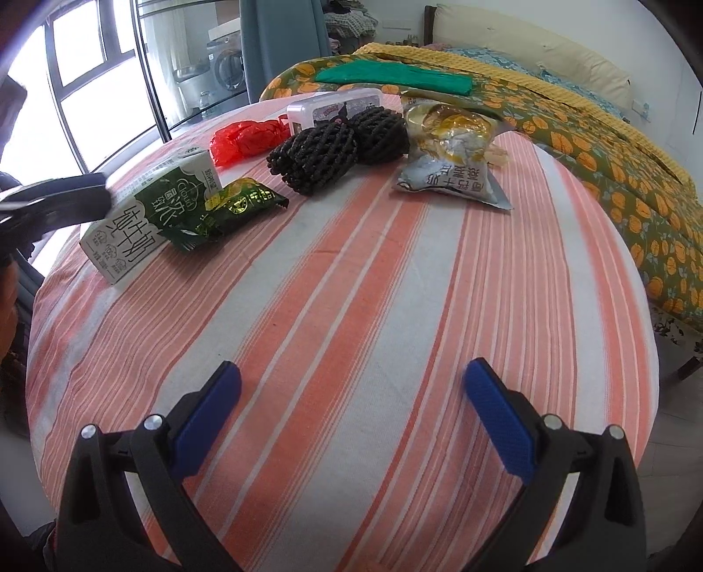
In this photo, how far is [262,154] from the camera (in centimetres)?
24.6

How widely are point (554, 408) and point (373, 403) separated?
0.294 feet

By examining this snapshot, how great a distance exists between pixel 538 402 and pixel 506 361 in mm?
28

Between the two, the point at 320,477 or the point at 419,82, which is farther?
the point at 419,82

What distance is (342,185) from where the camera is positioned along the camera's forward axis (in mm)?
199

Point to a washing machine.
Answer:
(226, 66)

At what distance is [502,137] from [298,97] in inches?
14.31

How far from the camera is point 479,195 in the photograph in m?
0.175

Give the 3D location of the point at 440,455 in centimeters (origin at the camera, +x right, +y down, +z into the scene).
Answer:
(3.5, 6.5, 8.9)

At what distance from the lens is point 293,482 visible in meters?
0.084

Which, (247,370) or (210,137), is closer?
(247,370)

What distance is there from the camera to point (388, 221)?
170mm

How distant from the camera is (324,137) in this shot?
0.167 meters

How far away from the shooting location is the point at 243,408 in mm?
102

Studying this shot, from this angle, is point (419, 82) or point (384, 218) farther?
point (419, 82)

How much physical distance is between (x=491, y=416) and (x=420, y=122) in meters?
0.190

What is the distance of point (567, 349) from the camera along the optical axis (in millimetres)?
111

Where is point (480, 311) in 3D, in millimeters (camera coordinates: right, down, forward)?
(66, 10, 129)
